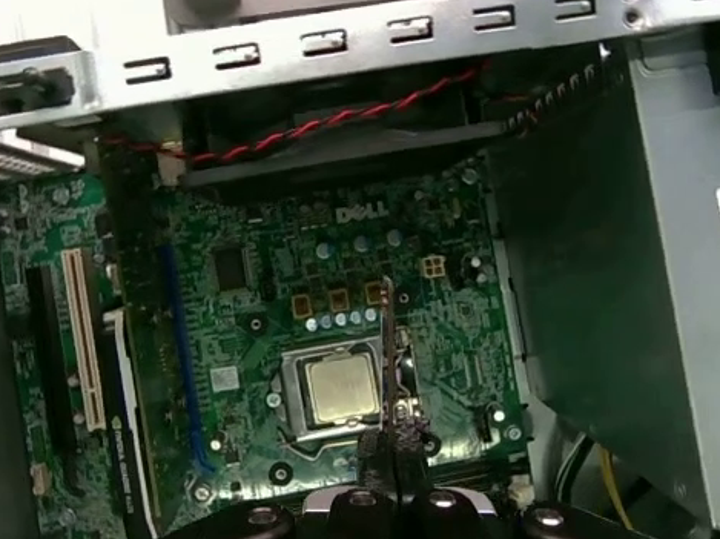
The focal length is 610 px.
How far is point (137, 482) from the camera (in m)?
0.229
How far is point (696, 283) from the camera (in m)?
0.171
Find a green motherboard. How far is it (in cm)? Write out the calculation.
Location: (240, 310)
Opposite edges: (18, 373), (503, 296)
Apparent size = sqrt((503 - 18)^2 + (373 - 296)^2) = 491 px
Physical size: about 24.5 cm
Depth = focal length * physical size / apparent size = 610 * 24.5 / 491 = 30.4 cm
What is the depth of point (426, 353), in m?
0.308
